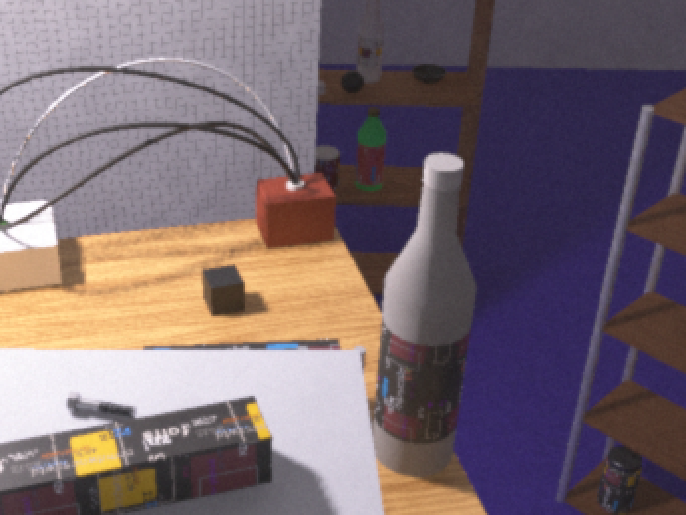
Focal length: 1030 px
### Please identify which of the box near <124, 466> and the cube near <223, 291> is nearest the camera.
Of the box near <124, 466> and the cube near <223, 291>, nearest the camera position is the box.

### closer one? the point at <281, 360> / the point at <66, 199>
Between the point at <281, 360> and the point at <66, 199>, the lens is nearest to the point at <281, 360>.

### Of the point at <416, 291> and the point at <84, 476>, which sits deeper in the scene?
From the camera's viewpoint, the farther of the point at <416, 291> and the point at <84, 476> is the point at <416, 291>.

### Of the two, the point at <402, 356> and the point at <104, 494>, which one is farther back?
As for the point at <402, 356> and the point at <104, 494>, the farther away is the point at <402, 356>.

